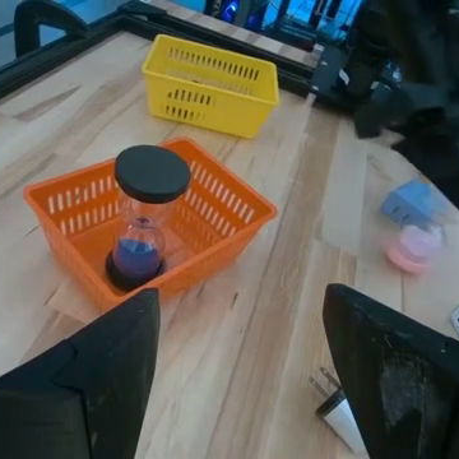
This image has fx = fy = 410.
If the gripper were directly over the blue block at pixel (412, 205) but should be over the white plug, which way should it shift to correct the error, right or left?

left

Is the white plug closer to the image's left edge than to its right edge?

no

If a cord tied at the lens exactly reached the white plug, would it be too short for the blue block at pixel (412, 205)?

yes

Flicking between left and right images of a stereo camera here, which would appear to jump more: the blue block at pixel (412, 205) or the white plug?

the white plug

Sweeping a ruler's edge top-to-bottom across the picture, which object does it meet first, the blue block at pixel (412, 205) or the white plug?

the blue block

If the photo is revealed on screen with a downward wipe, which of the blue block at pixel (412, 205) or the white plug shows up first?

the blue block

